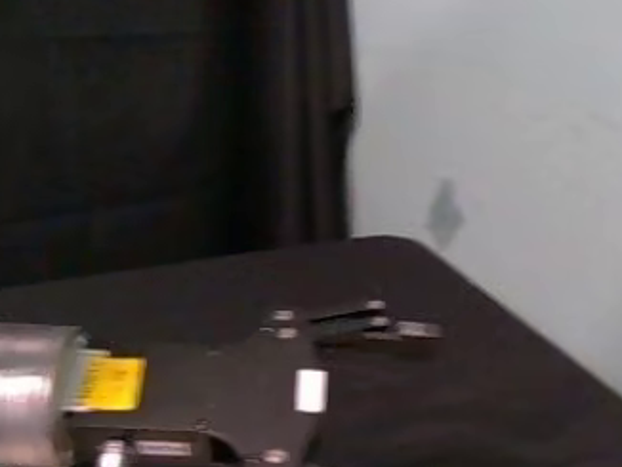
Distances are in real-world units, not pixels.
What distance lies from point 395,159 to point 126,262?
35.5cm

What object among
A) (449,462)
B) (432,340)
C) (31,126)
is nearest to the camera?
(432,340)

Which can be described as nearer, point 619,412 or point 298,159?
point 619,412

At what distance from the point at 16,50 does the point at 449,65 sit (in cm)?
45.2

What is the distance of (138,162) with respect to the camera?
3.029ft

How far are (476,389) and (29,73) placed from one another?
0.59 m

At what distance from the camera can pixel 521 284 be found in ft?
2.07

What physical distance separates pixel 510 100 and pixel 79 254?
549mm

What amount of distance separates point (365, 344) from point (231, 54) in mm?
674

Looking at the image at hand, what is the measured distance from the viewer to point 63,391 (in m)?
0.29

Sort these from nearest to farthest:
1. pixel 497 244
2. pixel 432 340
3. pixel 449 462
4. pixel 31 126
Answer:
pixel 432 340 < pixel 449 462 < pixel 497 244 < pixel 31 126

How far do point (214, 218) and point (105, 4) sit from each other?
10.72 inches

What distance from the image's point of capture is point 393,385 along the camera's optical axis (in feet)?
1.74

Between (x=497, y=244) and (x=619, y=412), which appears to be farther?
(x=497, y=244)

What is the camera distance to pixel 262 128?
0.95 metres

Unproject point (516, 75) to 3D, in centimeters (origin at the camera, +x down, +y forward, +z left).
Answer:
(-12.8, 60.7, -16.6)

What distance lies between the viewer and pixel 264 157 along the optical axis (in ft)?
3.13

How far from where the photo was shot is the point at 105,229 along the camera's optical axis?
930mm

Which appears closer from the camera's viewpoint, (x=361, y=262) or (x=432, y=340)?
(x=432, y=340)

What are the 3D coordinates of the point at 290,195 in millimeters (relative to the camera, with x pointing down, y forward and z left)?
(-45, 938, 22)

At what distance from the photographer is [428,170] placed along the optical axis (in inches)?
30.37

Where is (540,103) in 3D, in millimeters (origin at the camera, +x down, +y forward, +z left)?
(-101, 580, -179)

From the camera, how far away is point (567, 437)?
18.08 inches
